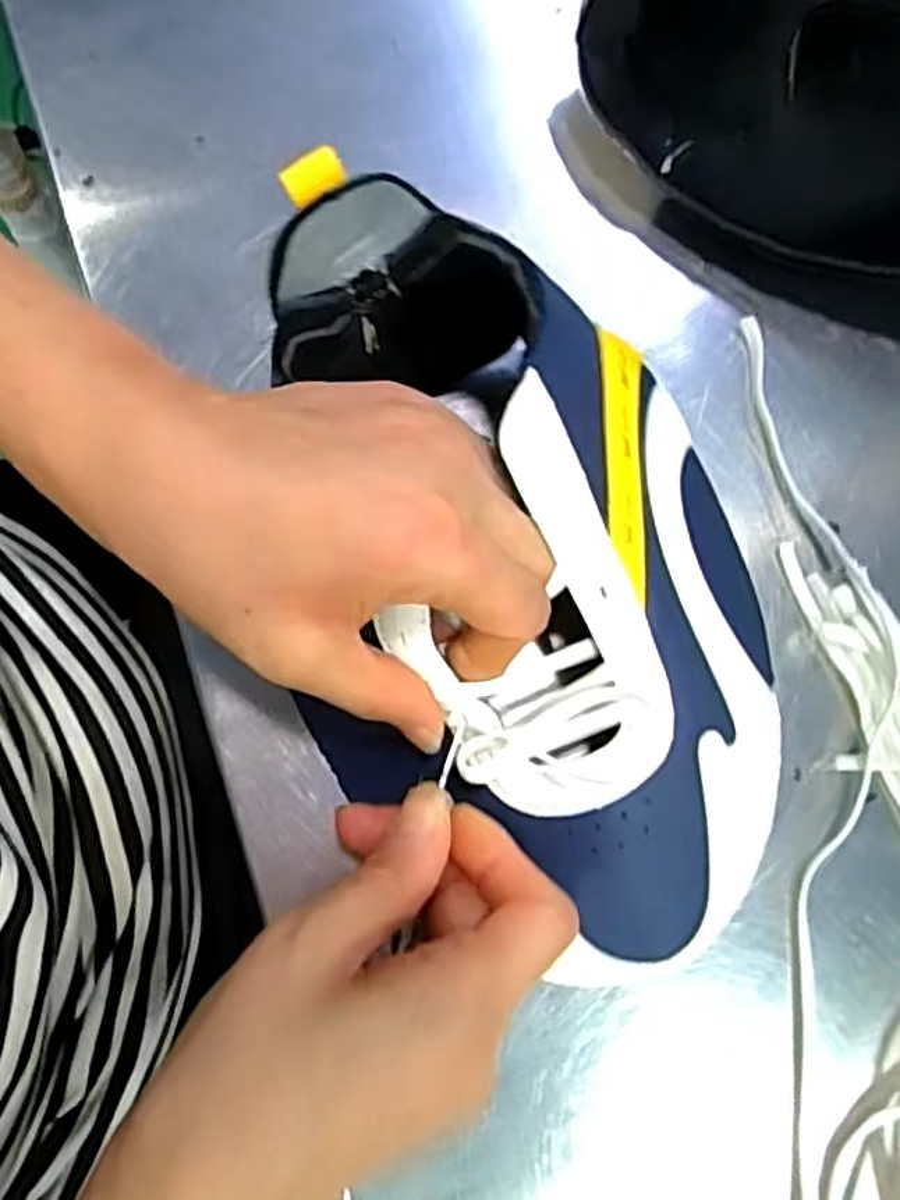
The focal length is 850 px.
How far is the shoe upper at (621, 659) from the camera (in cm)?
25.4
